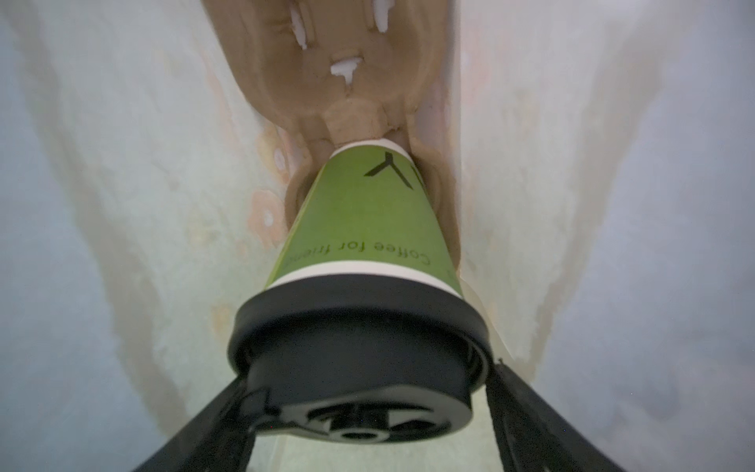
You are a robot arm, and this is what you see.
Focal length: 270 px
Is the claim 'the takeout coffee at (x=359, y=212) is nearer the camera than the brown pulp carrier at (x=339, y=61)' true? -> yes
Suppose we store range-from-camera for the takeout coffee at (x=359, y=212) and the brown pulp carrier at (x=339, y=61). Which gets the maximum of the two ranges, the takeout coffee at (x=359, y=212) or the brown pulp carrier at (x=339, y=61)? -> the brown pulp carrier
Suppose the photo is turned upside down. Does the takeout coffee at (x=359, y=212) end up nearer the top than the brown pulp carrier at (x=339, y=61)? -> yes
